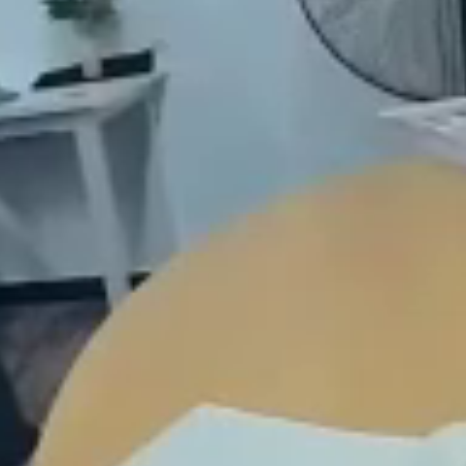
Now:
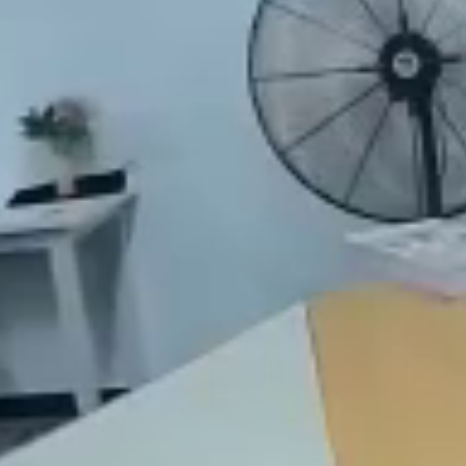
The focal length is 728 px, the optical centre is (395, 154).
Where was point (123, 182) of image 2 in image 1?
[151, 62]
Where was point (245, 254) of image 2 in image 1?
[278, 132]
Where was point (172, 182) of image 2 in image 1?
[202, 60]
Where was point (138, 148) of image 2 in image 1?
[166, 27]
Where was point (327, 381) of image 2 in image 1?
[358, 264]
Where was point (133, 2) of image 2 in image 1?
out of view
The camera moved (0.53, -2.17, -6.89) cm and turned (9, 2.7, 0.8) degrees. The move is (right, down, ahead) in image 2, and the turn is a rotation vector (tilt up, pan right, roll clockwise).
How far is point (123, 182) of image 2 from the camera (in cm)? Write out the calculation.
Same point in image 1: (151, 62)
Lens distortion: too large to triangulate
Depth ≈ 220.2 cm
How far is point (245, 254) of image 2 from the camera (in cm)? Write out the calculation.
Same point in image 1: (278, 132)
Lens distortion: small
Without the rotation = (278, 132) rotated by (-9, -2.7, -0.8) degrees = (242, 249)
Parallax in y = 249 - 254 = -5 px, too small to triangulate
Depth ≈ 228.3 cm
